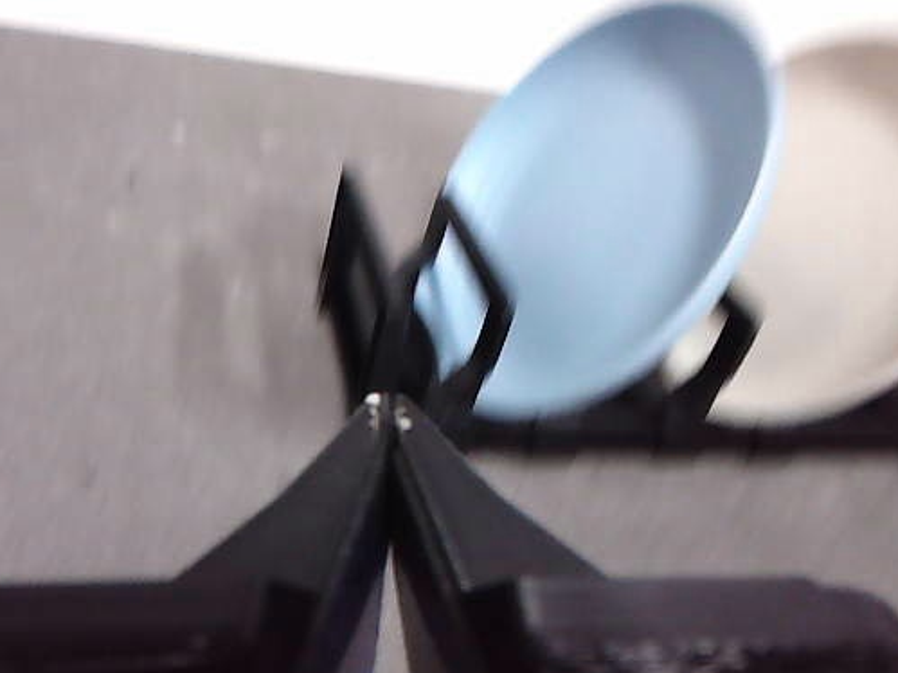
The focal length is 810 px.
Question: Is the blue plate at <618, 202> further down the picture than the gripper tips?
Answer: No.

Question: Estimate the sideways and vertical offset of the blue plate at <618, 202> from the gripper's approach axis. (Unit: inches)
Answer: Move 4.3 inches right and 1.5 inches down.

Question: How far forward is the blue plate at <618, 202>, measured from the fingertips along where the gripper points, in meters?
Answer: 0.254 meters from the fingertips.

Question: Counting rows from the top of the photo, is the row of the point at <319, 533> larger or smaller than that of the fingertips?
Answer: The row number is larger for the point at <319, 533>.

